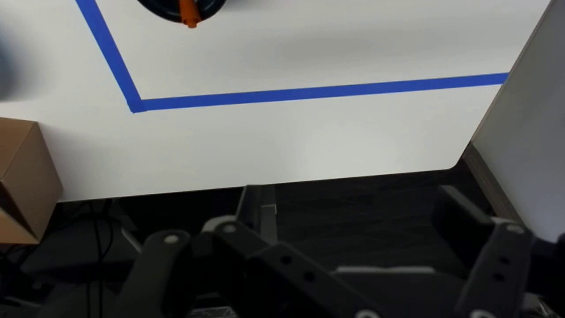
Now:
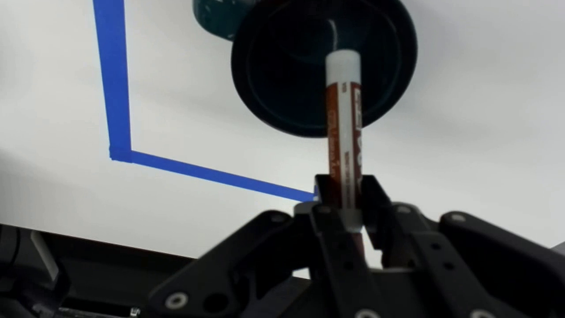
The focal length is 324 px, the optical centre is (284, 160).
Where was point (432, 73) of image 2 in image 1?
out of view
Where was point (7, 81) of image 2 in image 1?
[48, 73]
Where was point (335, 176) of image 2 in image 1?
moved
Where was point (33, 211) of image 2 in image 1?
[104, 181]
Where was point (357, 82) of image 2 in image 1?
out of view
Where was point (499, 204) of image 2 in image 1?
[432, 41]
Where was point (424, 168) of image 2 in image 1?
[350, 31]
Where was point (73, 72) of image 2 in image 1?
[81, 49]
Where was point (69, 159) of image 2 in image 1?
[107, 123]
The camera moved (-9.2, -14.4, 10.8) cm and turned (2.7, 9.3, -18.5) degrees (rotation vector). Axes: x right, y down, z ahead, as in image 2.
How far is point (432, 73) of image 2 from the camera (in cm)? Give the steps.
Match in image 1: out of view, so can't triangulate
Estimated depth ≈ 28.0 cm
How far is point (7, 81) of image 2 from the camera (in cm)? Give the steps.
Match in image 1: (48, 73)
Lens distortion: small
With the camera's turn undone = (48, 73) rotated by (-2.7, -9.3, 18.5) degrees = (7, -9)
Parallax in y = -9 − 81 = -90 px
Pixels from centre = -9 − 160 = -169 px
Depth = (focal length × move down − pixels from centre × move ahead) ÷ parallax = (324 × (-14.4) − (-169) × 10.8) ÷ (-90) = (-4665.6 − (-1825.2)) ÷ (-90) = -2840.4 ÷ (-90) = 31.6 cm
